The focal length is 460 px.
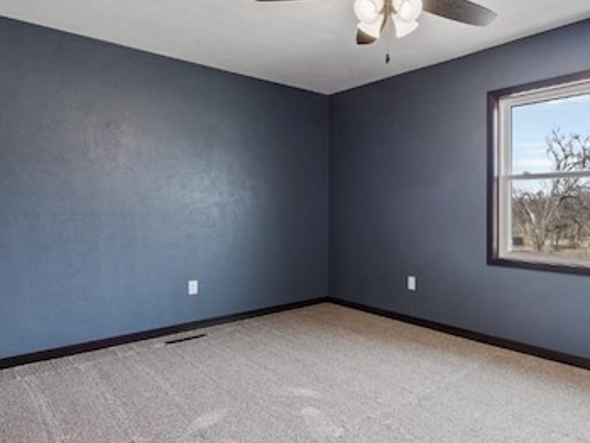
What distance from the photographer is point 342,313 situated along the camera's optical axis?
4713mm

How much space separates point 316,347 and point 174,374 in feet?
3.39

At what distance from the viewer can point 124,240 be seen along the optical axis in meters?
4.05

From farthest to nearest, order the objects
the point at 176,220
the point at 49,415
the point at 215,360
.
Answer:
the point at 176,220 > the point at 215,360 > the point at 49,415

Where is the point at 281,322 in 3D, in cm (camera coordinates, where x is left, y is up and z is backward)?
(9, -95, -447)

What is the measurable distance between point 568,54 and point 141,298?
3845 mm

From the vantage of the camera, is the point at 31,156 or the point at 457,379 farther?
the point at 31,156

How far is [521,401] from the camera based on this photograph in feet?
8.12

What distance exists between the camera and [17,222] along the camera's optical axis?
3.64m

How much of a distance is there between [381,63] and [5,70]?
2.78 meters

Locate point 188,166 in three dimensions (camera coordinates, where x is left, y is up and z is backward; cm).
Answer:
(90, 50, -433)

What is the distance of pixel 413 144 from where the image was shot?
4171 millimetres

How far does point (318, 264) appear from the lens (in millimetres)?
5189

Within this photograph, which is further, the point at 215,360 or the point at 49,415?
the point at 215,360

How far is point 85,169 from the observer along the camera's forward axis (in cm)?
386

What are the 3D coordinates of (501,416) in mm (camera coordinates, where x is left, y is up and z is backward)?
(-1112, -1049, -2324)

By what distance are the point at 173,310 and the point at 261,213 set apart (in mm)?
1207

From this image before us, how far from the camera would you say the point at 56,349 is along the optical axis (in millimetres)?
3771

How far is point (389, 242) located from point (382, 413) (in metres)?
2.20

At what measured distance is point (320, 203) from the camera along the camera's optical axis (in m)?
5.20

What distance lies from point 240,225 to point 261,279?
1.94 feet

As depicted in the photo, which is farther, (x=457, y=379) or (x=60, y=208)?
(x=60, y=208)

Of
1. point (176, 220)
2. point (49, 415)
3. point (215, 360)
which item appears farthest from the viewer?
point (176, 220)
